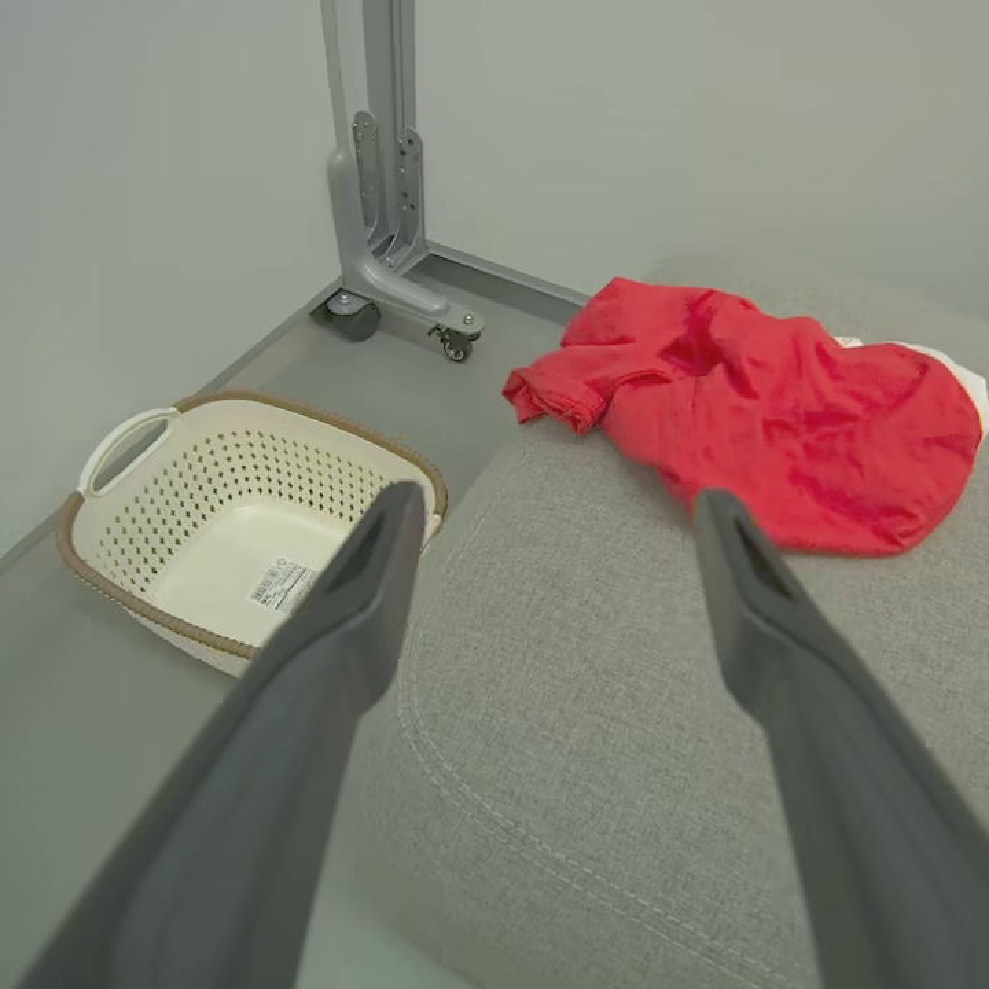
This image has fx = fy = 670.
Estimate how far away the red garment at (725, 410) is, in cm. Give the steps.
True size ≈ 23.6 cm
Endpoints: (544, 356), (965, 483)
Apparent size = √((965 - 544)² + (483 - 356)²) = 440 px
Distance from the camera = focal length × true size / apparent size = 670 × 23.6 / 440 = 35.9 cm
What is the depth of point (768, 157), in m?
0.721
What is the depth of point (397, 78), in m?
0.805
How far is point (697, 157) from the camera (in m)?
0.749
